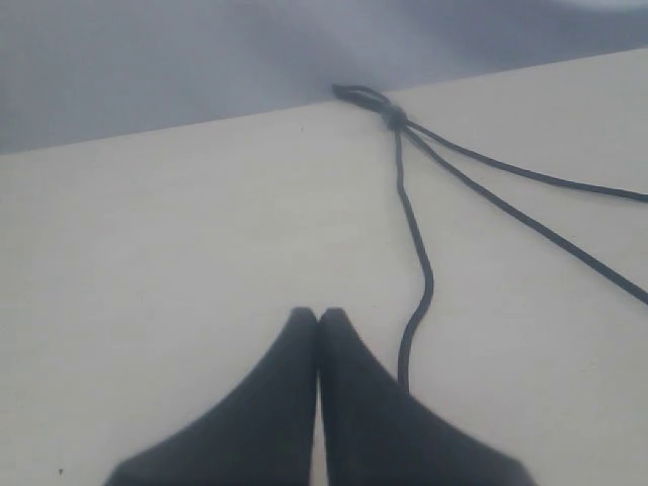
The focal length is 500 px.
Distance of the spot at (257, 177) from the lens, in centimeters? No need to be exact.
54 centimeters.
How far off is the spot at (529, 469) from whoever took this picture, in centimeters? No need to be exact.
About 26 centimeters from the camera.
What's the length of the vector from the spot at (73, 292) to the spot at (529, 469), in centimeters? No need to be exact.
About 35 centimeters apart.
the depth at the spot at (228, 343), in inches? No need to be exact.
It's roughly 14 inches from the lens.
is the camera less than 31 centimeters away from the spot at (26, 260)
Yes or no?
No
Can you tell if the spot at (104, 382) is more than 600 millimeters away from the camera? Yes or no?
No
